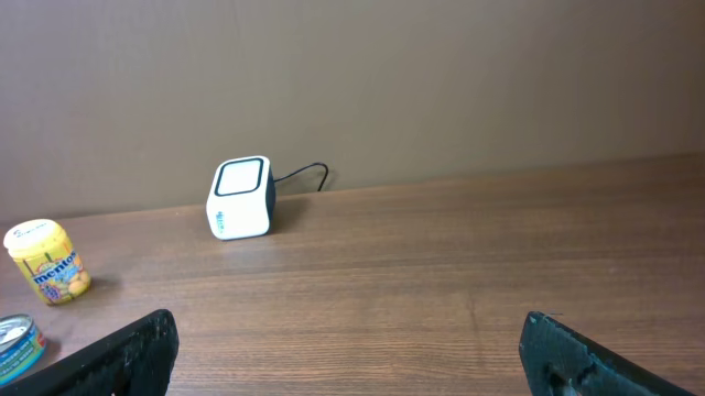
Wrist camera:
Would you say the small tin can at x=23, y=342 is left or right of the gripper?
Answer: left
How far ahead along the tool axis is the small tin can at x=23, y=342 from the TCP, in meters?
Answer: 0.185
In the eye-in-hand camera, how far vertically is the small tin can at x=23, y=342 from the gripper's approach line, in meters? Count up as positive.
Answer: -0.206
